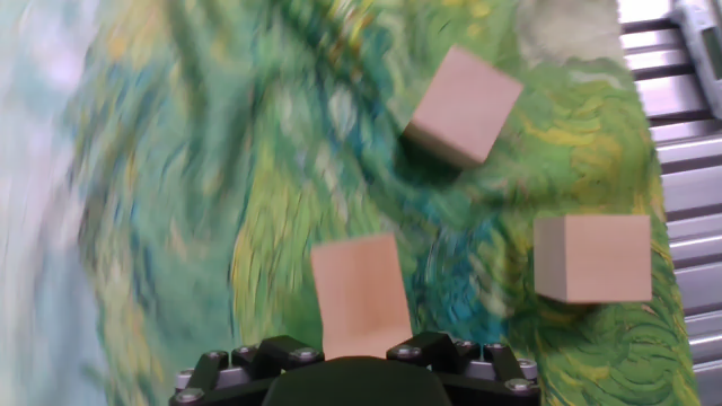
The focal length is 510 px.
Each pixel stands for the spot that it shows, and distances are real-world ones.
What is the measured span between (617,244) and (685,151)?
12.9 cm

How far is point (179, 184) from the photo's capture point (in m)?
0.39

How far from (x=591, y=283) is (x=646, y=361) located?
115 mm

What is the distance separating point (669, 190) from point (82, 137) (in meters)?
0.46

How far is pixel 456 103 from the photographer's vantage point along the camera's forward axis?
345 millimetres

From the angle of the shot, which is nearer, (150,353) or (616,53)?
(150,353)

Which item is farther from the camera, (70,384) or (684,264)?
(684,264)

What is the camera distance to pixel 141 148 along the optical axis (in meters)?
0.39

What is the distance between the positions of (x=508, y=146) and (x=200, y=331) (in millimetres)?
277

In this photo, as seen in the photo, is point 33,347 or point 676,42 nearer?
point 33,347

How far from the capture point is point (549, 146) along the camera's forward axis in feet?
1.32

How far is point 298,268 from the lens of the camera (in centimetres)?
39.1

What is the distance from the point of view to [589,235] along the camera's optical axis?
0.35 metres

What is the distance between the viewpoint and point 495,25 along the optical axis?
1.337 ft

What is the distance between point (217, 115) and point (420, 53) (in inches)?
6.51

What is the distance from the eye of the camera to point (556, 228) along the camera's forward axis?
36.4cm

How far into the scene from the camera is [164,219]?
1.269ft

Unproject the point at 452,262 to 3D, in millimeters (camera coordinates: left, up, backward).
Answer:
(-69, -50, -395)

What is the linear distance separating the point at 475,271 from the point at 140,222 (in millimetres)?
258

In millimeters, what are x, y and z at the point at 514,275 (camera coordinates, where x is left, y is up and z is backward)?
(-118, -61, -398)

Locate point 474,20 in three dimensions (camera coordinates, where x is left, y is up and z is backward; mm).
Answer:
(-88, 141, -407)
